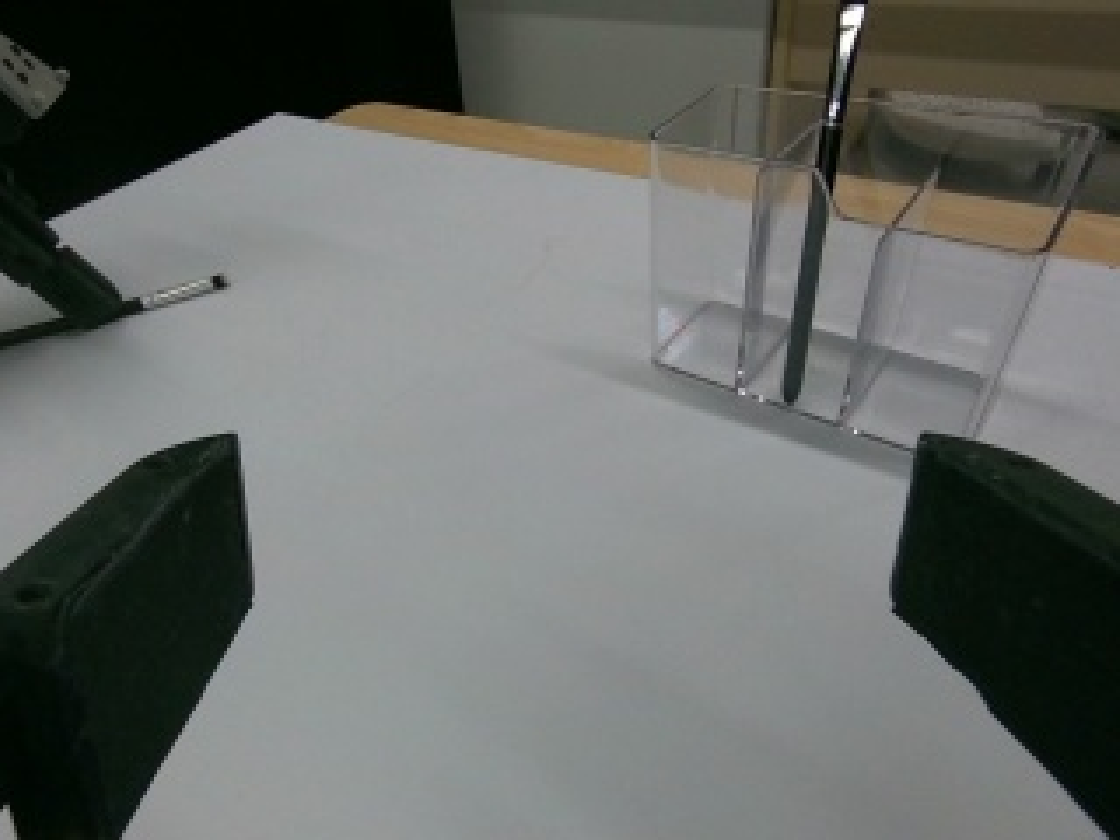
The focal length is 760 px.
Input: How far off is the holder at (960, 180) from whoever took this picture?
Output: Roughly 26.5 centimeters.
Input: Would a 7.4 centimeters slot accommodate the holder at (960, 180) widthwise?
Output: no
